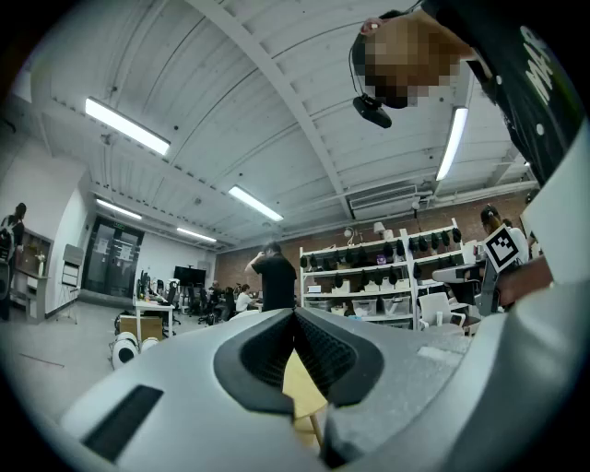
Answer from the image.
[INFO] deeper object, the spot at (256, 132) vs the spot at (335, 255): spot at (335, 255)
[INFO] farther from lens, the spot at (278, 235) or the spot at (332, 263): spot at (278, 235)
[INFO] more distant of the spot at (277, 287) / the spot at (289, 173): spot at (289, 173)
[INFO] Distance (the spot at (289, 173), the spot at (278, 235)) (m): 2.28
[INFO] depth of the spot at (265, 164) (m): 1.94
